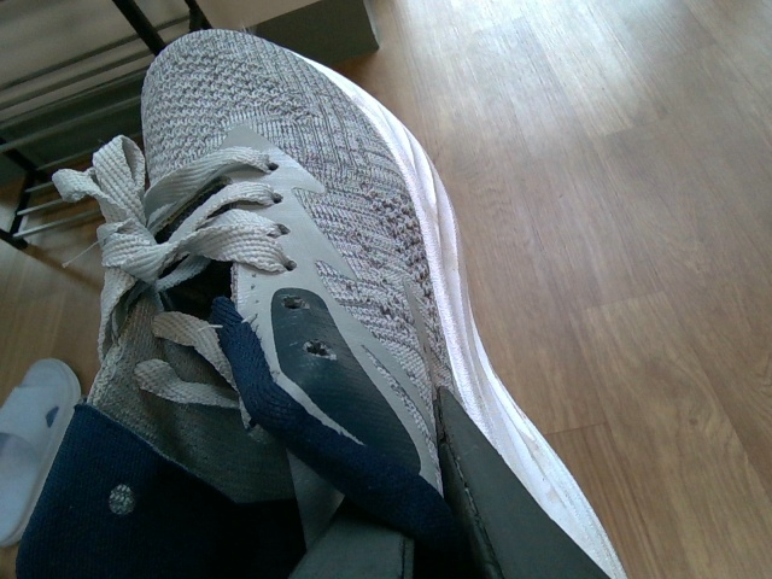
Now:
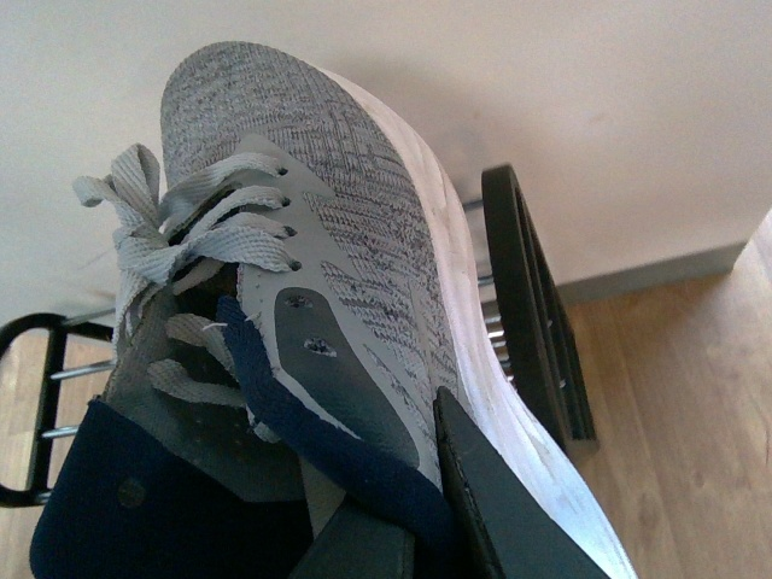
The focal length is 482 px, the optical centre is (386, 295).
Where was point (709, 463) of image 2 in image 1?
hidden
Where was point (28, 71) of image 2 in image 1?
out of view
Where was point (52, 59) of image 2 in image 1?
out of view
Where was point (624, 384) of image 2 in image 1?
hidden
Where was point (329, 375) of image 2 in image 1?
on the gripper
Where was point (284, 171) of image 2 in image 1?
moved
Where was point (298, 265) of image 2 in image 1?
moved
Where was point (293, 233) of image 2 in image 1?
moved
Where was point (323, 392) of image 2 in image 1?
on the gripper
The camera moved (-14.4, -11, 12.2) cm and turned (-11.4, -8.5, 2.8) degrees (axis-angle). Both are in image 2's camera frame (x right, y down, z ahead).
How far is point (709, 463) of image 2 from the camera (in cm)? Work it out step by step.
Same point in image 1: hidden, so can't triangulate
Depth ~ 65.7 cm
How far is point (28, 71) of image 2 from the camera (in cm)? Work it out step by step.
Same point in image 1: out of view, so can't triangulate
Depth ~ 25.3 cm
